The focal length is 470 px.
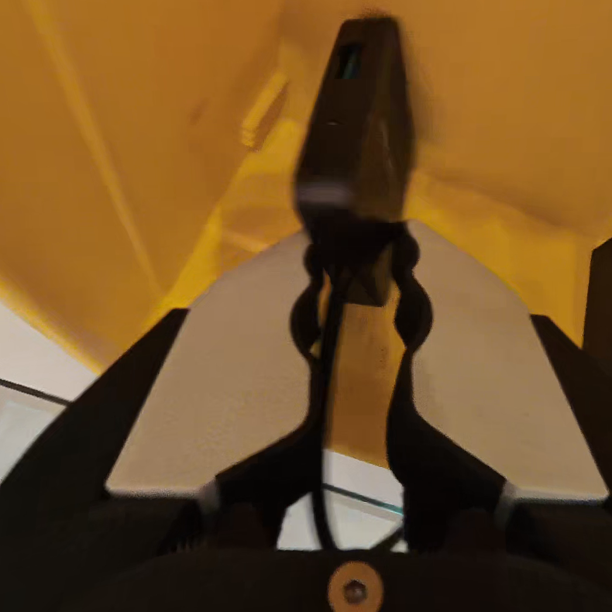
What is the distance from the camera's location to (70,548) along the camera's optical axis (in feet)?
0.21

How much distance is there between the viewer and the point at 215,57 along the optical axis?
10.4cm

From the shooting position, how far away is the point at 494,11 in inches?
4.12

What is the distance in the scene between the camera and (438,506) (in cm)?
7.4

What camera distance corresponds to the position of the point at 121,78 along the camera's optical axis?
0.08 metres

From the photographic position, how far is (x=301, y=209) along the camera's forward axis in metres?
0.10

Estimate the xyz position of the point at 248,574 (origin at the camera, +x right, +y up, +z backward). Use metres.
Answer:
(-0.005, -0.028, -0.055)

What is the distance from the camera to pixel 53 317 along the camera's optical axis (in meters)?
0.09

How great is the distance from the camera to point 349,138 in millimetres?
102

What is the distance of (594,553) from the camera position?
2.20 inches
